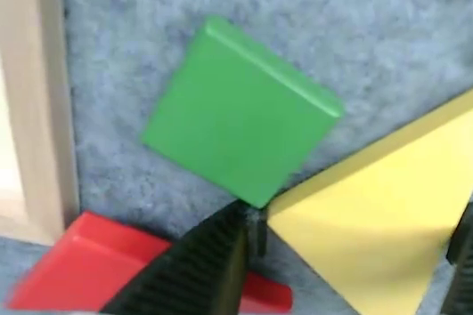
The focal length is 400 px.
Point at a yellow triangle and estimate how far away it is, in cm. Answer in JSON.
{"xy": [400, 189], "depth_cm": 9.8}
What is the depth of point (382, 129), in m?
0.100
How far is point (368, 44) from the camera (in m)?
0.089
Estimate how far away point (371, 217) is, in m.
0.103
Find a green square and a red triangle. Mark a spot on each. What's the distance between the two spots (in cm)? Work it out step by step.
Green square: pixel (240, 113), depth: about 8.8 cm
Red triangle: pixel (89, 270), depth: about 10.3 cm
Difference across the image: about 5.7 cm
Depth difference = 10.3 - 8.8 = 1.5 cm
Total distance = sqrt(difference across the image^2 + depth difference^2) = sqrt(5.7^2 + 1.5^2) = 5.9 cm
